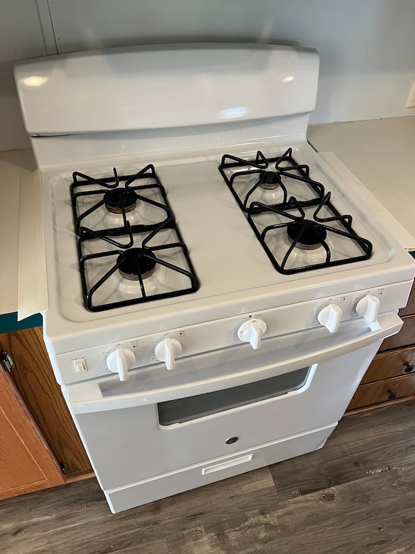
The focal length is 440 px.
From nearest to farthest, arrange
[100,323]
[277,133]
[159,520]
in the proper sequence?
[100,323], [277,133], [159,520]

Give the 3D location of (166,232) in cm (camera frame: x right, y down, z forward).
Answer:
(-8, -9, 86)

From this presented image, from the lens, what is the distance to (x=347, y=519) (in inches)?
52.6

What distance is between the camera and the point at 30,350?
0.83 meters

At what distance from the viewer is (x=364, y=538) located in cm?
130

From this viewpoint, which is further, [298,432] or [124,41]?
[298,432]

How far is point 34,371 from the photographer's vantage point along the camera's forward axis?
0.89 m

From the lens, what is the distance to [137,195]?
2.95ft

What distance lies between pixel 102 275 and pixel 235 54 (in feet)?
1.96

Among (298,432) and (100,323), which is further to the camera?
(298,432)

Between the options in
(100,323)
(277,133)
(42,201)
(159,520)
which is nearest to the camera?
(100,323)

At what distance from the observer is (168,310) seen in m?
0.69

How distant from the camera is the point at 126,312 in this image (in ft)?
2.26

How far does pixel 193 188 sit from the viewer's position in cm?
97

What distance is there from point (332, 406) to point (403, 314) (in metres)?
0.30

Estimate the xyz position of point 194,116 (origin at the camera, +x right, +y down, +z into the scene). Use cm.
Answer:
(-3, -36, 99)

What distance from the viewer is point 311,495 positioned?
138 centimetres

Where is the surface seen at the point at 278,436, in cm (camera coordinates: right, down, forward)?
(19, 42, 117)

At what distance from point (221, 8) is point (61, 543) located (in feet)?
4.85

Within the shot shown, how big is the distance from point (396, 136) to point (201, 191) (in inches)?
25.9

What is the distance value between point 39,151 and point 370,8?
0.89m

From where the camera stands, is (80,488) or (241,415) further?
(80,488)

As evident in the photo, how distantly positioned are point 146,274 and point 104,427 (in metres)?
0.33
